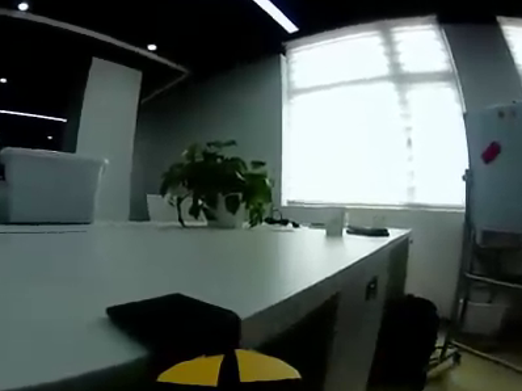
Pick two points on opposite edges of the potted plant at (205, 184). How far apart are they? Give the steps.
True size: about 41.0 cm
Edge pixels: (161, 184), (270, 184)
Apparent size = 270 - 161 = 109 px
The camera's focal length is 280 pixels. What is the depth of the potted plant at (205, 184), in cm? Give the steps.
Depth = focal length * true size / apparent size = 280 * 41.0 / 109 = 105.3 cm
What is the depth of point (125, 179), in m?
3.39
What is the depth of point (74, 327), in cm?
11.3
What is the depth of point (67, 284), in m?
0.18
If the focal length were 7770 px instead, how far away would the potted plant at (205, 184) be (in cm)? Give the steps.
Depth = focal length * true size / apparent size = 7770 * 41.0 / 109 = 2922.7 cm
